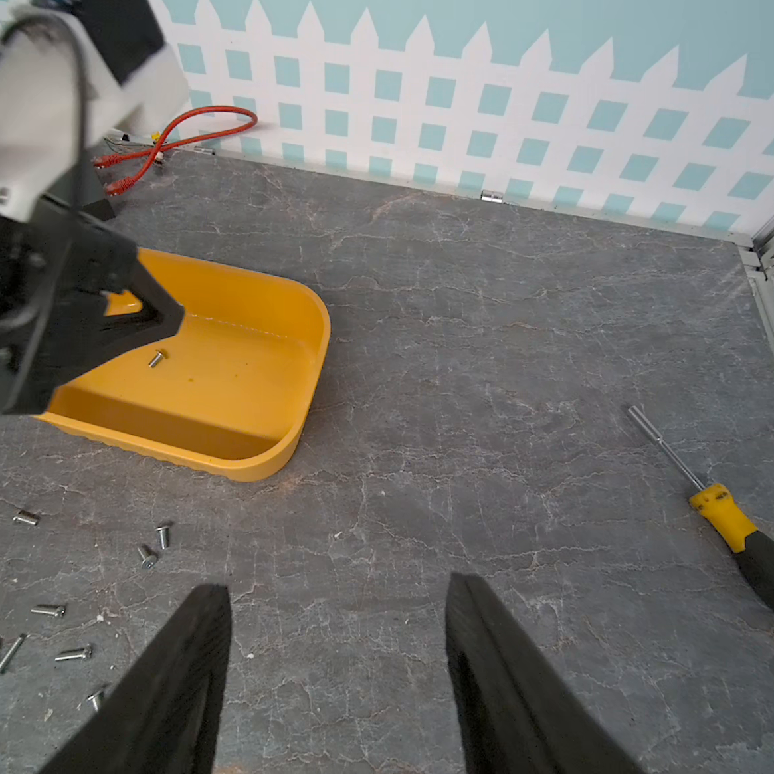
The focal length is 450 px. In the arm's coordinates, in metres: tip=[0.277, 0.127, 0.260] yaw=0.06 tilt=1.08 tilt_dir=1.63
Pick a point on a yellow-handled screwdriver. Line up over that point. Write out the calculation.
Yellow-handled screwdriver: pixel (767, 557)
Spot straight below the gripper: (336, 675)
Offset right in the image ≈ 0.308 m
Offset up in the image ≈ 0.068 m
Image right, in the arm's axes = (cos(yaw), sin(yaw)) = (cos(0.06), sin(0.06)) = (0.998, 0.060)
Image up, in the arm's axes = (-sin(yaw), cos(yaw)) = (-0.060, 0.998)
Move = offset right × image right + offset up × image up = 0.308 × (0.998, 0.060) + 0.068 × (-0.060, 0.998) = (0.303, 0.086) m
Goal = tip + move = (0.277, 0.127) + (0.303, 0.086) = (0.580, 0.213) m
Distance to move = √(0.303² + 0.086²) = 0.315 m
Already lined up (within 0.02 m)? 0.315 ≥ 0.02, so no
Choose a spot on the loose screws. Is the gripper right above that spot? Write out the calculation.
Loose screws: pixel (6, 654)
Spot straight below the gripper: (336, 675)
Offset right in the image ≈ -0.223 m
Offset up in the image ≈ 0.008 m
Image right, in the arm's axes = (cos(yaw), sin(yaw)) = (cos(0.06), sin(0.06)) = (0.998, 0.060)
Image up, in the arm's axes = (-sin(yaw), cos(yaw)) = (-0.060, 0.998)
Move = offset right × image right + offset up × image up = -0.223 × (0.998, 0.060) + 0.008 × (-0.060, 0.998) = (-0.223, -0.005) m
Goal = tip + move = (0.277, 0.127) + (-0.223, -0.005) = (0.054, 0.122) m
Distance to move = √((-0.223)² + (-0.005)²) = 0.223 m
Lined up (within 0.02 m)? 0.223 ≥ 0.02, so no
